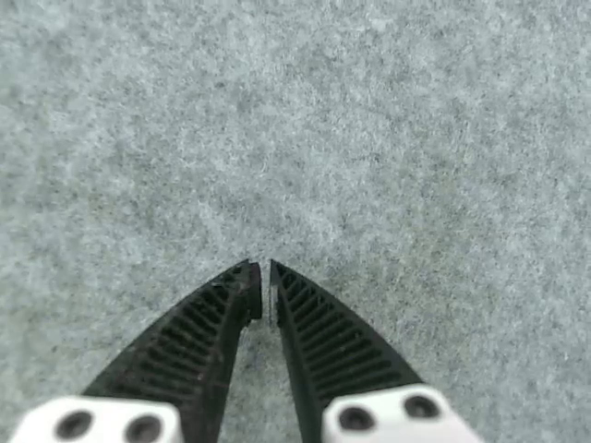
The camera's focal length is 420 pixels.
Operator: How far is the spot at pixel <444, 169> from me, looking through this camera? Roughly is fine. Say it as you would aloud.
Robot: Sixteen centimetres.
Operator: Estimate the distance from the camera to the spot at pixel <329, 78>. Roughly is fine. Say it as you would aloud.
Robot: Sixteen centimetres.
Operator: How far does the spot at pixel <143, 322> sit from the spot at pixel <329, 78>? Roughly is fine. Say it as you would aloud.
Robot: Eleven centimetres.
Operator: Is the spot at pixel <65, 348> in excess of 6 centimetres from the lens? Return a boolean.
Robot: True
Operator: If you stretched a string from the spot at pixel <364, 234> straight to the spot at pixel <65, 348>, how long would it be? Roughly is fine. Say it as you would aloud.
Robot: Eleven centimetres.
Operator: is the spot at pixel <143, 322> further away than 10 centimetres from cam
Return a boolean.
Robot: True
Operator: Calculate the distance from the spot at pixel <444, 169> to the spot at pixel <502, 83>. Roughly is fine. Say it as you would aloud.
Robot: Five centimetres.
